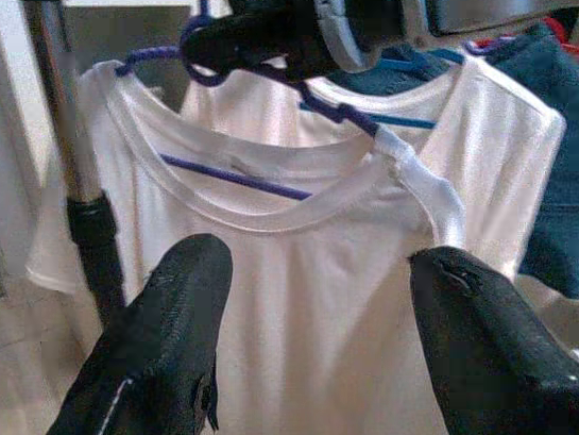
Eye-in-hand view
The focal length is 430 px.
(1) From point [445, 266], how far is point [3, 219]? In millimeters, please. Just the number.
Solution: 1051
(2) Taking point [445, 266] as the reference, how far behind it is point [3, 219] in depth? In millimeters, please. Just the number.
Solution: 829
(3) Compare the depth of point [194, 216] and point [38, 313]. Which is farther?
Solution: point [38, 313]
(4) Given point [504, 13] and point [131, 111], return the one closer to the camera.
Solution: point [504, 13]
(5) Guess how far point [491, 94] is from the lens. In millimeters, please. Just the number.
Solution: 385
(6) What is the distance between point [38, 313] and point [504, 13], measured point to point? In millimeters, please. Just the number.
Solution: 1160
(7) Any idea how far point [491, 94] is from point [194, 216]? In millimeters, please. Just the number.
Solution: 296
